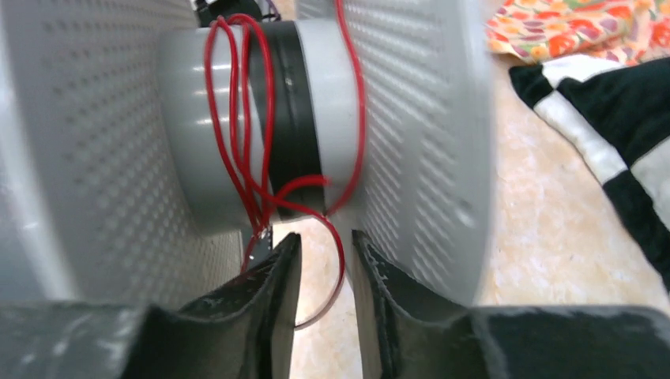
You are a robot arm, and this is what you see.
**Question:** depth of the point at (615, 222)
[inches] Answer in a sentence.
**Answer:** I'd estimate 16.8 in.

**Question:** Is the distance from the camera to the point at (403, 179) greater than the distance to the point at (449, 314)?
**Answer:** Yes.

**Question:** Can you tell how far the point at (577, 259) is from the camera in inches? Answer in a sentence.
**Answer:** I'd estimate 16.1 in.

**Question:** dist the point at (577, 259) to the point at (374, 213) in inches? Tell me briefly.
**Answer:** ~16.2 in

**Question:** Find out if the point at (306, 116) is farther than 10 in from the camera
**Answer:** No.

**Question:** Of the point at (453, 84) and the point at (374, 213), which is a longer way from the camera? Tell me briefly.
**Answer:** Farther: the point at (374, 213)

